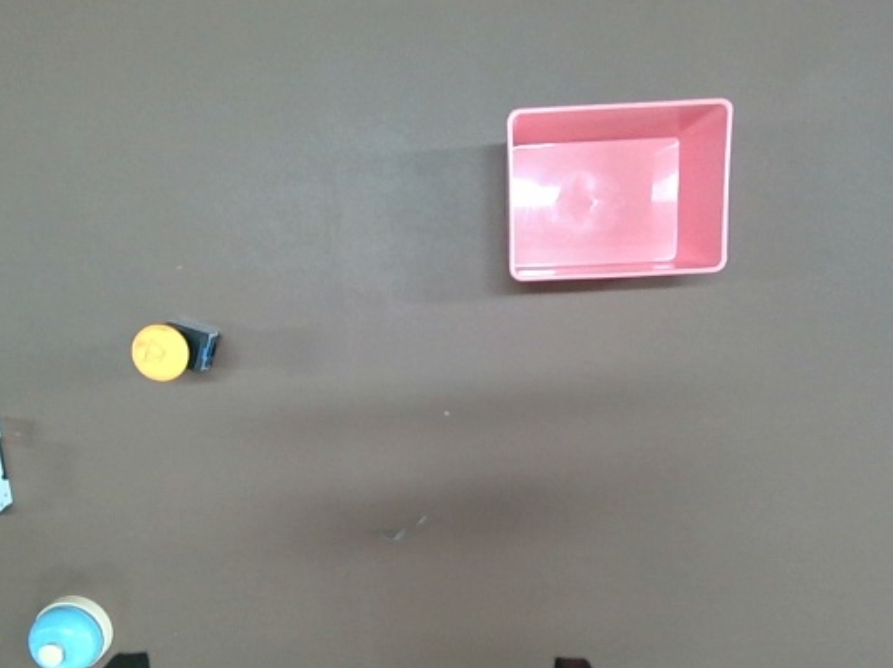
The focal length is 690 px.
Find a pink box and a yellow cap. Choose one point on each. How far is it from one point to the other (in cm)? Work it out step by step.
Pink box: at (618, 184), depth ~ 50.9 cm
Yellow cap: at (161, 352), depth ~ 46.6 cm
Offset in the image plane ~ 35.0 cm
Depth offset = 50.9 - 46.6 = 4.3 cm
Total distance = sqrt(offset in the image plane**2 + depth offset**2) = sqrt(35.0**2 + 4.3**2) = 35.3 cm
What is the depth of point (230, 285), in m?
0.533
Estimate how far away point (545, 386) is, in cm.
54.4
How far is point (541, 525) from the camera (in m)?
0.569
